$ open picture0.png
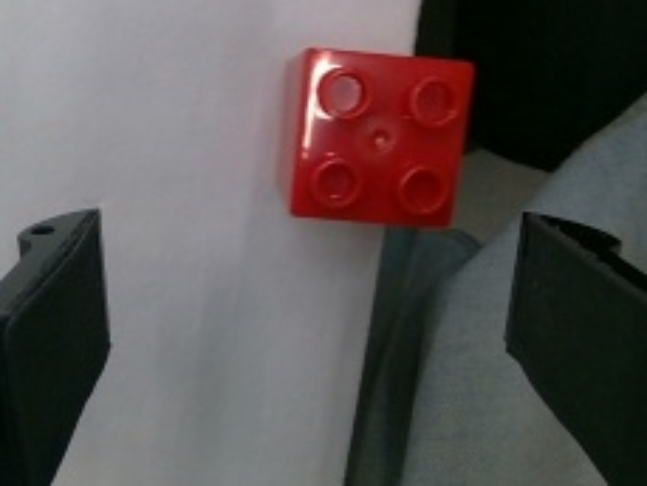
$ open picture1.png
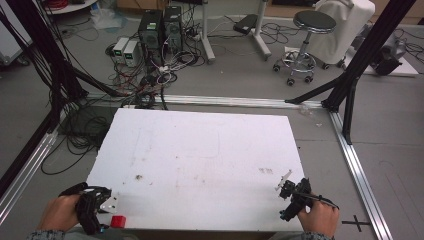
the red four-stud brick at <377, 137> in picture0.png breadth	3.1 cm
